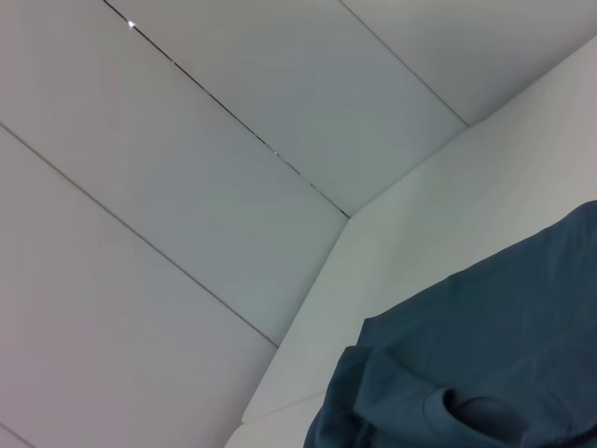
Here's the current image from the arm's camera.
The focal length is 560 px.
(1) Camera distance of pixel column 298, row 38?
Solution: I'd say 1124 millimeters.
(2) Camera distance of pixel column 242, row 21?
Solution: I'd say 1146 millimeters.
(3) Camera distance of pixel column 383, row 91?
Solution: I'd say 1132 millimeters.
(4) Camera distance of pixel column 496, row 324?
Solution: I'd say 554 millimeters.
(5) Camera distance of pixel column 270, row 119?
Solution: I'd say 1284 millimeters.
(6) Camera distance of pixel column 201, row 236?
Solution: I'd say 1160 millimeters.
